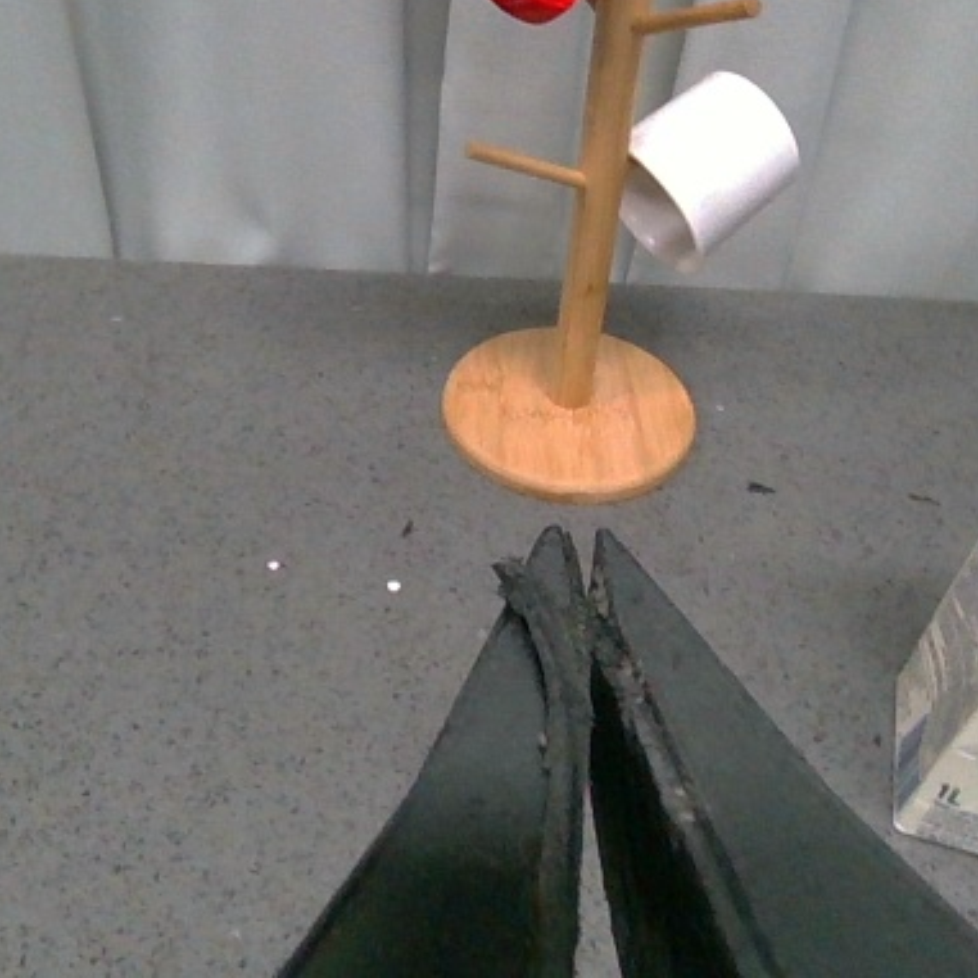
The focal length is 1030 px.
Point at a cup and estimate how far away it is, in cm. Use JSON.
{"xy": [712, 157], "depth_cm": 45.0}
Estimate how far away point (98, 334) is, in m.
0.579
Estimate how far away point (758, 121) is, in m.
0.456
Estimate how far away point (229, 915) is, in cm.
32.7
